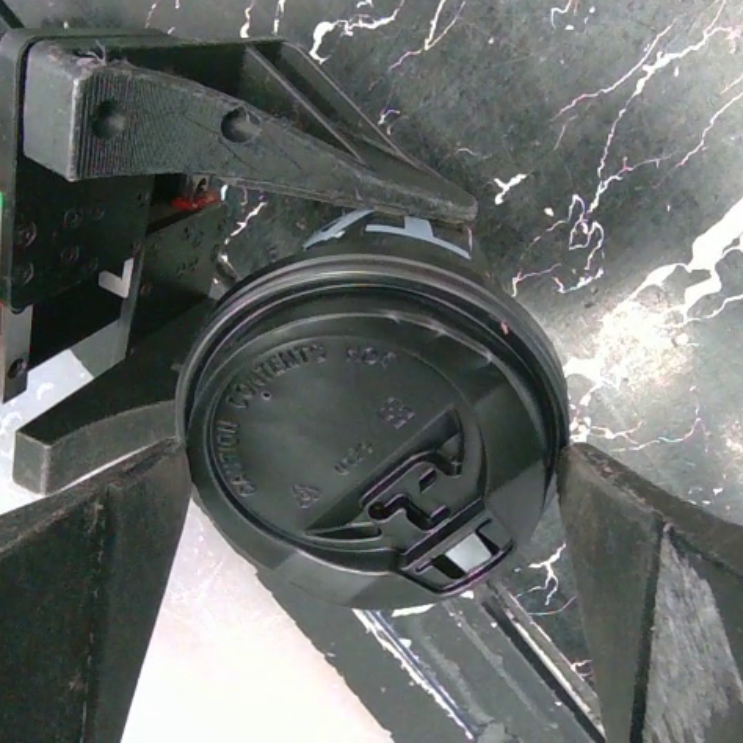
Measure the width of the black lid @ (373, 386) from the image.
~3.2 inches
